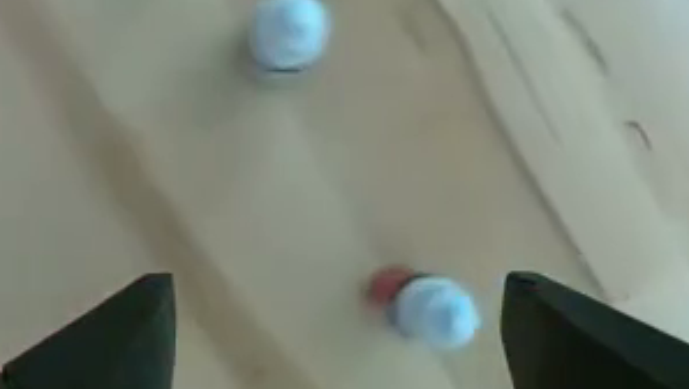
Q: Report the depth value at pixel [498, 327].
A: Approximately 241 mm.
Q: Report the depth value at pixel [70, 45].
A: Approximately 208 mm.
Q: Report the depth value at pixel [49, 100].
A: Approximately 206 mm.
